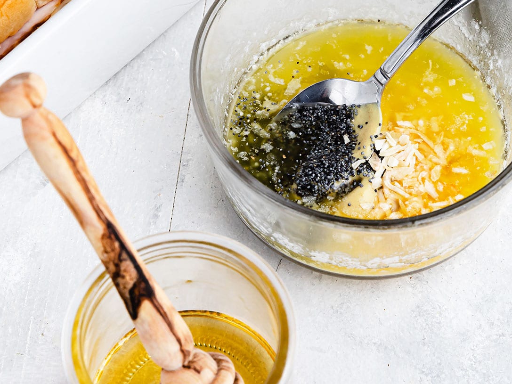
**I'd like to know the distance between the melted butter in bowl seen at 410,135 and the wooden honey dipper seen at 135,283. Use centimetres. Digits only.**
15.1

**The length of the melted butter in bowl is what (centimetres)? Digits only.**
10.4

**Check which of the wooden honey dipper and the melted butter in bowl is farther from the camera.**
melted butter in bowl

